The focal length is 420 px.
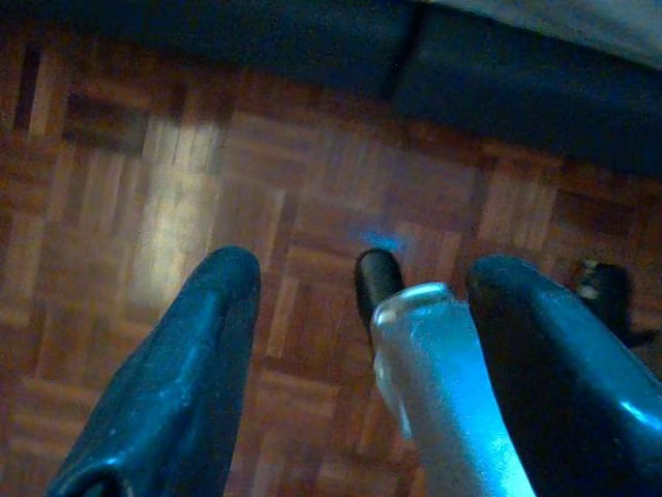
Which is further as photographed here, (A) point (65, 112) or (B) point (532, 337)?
(A) point (65, 112)

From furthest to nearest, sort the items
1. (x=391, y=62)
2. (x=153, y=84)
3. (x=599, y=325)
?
(x=153, y=84) > (x=391, y=62) > (x=599, y=325)

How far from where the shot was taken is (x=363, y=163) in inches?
24.93

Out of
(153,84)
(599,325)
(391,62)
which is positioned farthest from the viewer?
(153,84)

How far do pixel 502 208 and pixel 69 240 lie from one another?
66.6cm

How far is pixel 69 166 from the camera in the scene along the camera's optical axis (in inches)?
24.60

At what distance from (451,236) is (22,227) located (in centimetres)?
65.9

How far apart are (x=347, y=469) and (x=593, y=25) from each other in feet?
2.183

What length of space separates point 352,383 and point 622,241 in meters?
0.482

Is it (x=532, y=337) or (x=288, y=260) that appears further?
(x=288, y=260)

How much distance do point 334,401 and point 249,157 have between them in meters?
0.401

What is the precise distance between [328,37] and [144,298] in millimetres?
464

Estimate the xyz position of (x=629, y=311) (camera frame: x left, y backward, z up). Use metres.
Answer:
(-0.479, -0.661, -0.103)

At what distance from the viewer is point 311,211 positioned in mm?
637

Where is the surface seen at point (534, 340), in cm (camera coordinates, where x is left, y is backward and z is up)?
(-3.5, -7.1, -1.6)

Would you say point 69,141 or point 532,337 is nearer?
point 532,337

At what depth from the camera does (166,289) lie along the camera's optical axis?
0.644 metres

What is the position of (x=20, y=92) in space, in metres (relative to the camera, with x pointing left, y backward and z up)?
(0.463, -0.616, 0.230)

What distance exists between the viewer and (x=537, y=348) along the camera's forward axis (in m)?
0.069

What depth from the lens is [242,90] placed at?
0.620 m

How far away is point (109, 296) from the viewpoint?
637 millimetres

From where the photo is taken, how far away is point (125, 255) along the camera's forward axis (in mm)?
634

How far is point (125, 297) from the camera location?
0.638m
